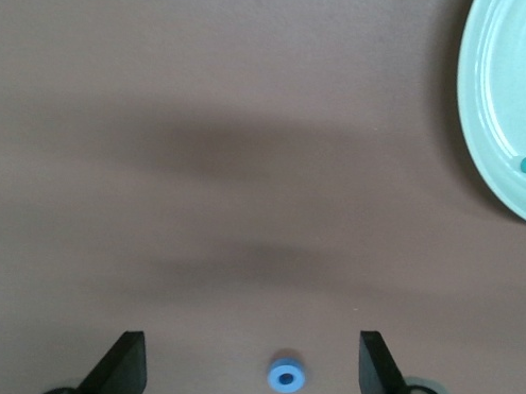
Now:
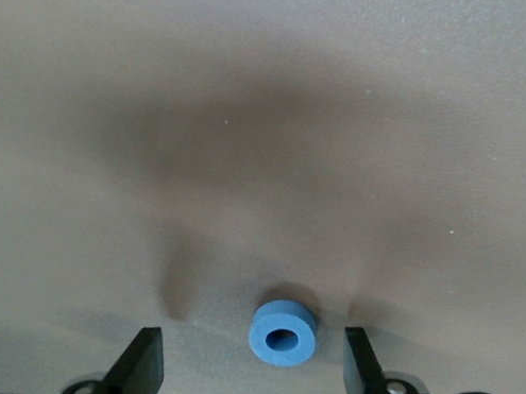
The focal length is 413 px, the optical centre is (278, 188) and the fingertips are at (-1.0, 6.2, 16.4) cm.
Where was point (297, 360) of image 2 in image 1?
[295, 388]
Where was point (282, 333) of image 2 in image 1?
[286, 375]
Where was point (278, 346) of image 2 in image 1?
[285, 382]
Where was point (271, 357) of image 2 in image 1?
[280, 388]
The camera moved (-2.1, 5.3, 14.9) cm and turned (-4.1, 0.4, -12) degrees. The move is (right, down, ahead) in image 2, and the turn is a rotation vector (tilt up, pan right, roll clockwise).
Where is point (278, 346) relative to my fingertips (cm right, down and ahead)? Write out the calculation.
Match in image 1: (285, 382)
Lens distortion: small, but the shift is too small to rely on once the turn is undone
Depth by eye ≈ 14.5 cm
Right of the camera = (x − centre x) × depth / focal length = (278 − 278) × 14.5 / 413 = 0.0 cm
Down from the camera = (y − centre y) × depth / focal length = (346 − 188) × 14.5 / 413 = 5.5 cm
From the fingertips = (right, down, depth) − fingertips = (0.0, 5.5, 14.5) − (-1.0, 6.2, 16.4) = (1.0, -0.7, -1.9) cm
Would the fingertips close on that exact spot? yes
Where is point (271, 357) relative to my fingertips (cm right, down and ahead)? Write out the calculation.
Match in image 1: (280, 388)
Lens distortion: small, but the shift is too small to rely on once the turn is undone
Depth by eye ≈ 14.4 cm
Right of the camera = (x − centre x) × depth / focal length = (271 − 278) × 14.4 / 413 = -0.2 cm
Down from the camera = (y − centre y) × depth / focal length = (357 − 188) × 14.4 / 413 = 5.9 cm
From the fingertips = (right, down, depth) − fingertips = (-0.2, 5.9, 14.4) − (-1.0, 6.2, 16.4) = (0.8, -0.3, -2.0) cm
Would the fingertips close on that exact spot? yes
